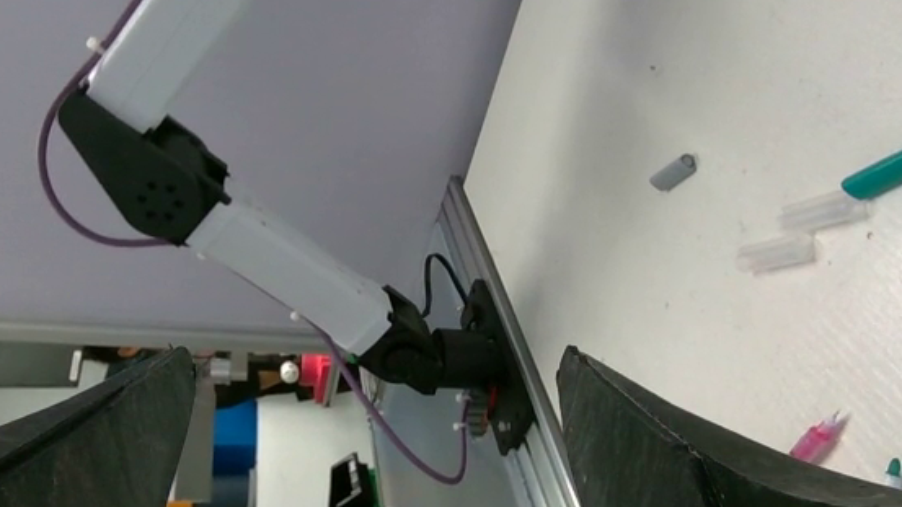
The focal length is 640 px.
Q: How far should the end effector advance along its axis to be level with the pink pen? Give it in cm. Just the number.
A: 5.4
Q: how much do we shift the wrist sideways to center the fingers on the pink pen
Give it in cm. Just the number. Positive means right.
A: 20.2
